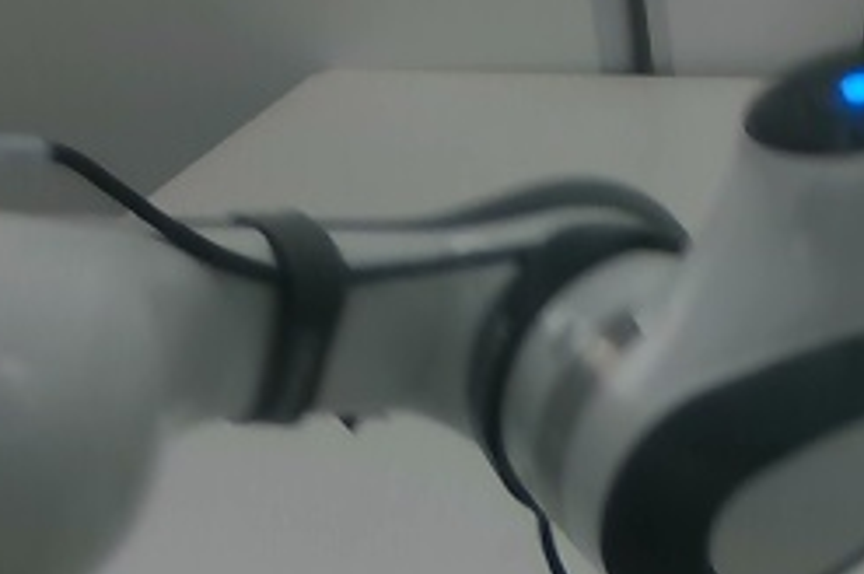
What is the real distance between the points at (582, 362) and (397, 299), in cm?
7.3
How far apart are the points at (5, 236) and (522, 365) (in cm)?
18.4
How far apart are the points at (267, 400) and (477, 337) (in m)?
0.071
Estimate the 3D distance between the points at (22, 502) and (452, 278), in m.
0.211
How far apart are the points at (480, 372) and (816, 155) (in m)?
0.136
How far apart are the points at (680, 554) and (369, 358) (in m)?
0.130
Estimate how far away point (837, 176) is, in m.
0.590
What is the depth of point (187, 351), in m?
0.614
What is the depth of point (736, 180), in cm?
61.5
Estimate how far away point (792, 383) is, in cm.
59.8
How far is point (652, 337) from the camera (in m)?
0.615
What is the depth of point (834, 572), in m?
0.621
